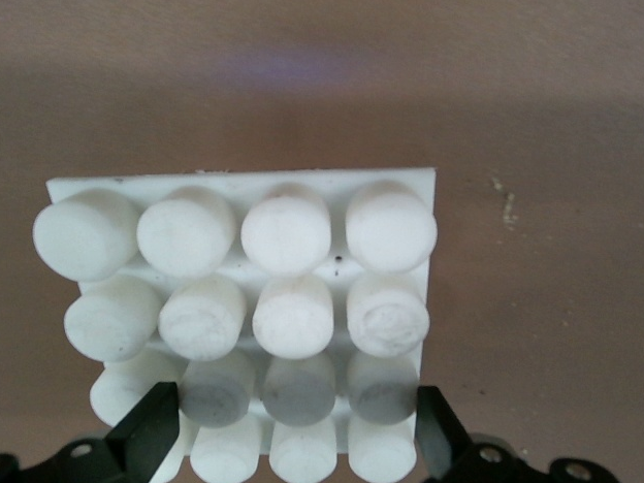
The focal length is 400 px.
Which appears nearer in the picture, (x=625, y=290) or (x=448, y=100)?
(x=448, y=100)

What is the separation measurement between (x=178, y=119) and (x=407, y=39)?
7.6 centimetres

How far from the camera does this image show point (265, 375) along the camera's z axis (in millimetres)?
145

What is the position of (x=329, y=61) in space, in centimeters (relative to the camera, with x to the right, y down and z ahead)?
(0.2, -5.5, 12.2)

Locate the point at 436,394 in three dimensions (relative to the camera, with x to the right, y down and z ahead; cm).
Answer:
(3.9, 5.2, 13.4)

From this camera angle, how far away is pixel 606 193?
0.446 ft

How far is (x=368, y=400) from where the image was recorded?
137 mm

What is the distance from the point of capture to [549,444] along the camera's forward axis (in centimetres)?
18.1

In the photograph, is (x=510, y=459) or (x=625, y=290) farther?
(x=625, y=290)

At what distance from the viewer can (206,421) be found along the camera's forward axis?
5.64 inches

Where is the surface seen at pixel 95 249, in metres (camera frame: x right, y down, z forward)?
(-0.068, 0.002, 0.120)

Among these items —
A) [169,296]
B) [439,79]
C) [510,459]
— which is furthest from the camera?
[169,296]

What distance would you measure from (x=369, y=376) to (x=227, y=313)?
5.3 centimetres

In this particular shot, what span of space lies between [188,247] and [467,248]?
96 millimetres

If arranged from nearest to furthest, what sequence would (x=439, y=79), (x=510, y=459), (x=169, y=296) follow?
(x=510, y=459)
(x=439, y=79)
(x=169, y=296)

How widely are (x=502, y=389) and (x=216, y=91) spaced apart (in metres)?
0.163

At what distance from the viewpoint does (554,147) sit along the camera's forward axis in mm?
130

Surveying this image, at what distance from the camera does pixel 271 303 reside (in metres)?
0.128

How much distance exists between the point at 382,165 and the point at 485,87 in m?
0.040

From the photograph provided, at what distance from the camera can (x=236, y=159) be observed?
0.134 m

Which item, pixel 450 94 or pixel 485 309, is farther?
pixel 485 309

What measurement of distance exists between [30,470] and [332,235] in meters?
0.105

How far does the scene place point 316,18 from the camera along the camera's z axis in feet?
0.386
